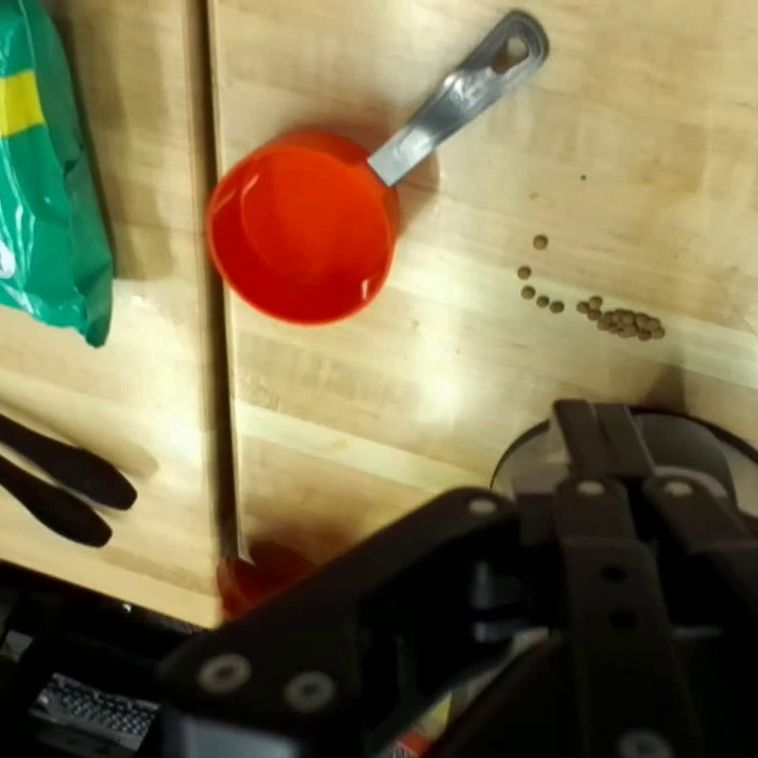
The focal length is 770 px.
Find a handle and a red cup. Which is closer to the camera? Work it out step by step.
Handle: pixel (507, 56), depth ≈ 27.3 cm
Red cup: pixel (301, 212), depth ≈ 32.2 cm
Compare the depths: 27.3 < 32.2
Answer: handle
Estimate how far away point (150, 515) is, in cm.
54.3
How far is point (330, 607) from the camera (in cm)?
9.7
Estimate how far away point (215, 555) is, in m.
0.554
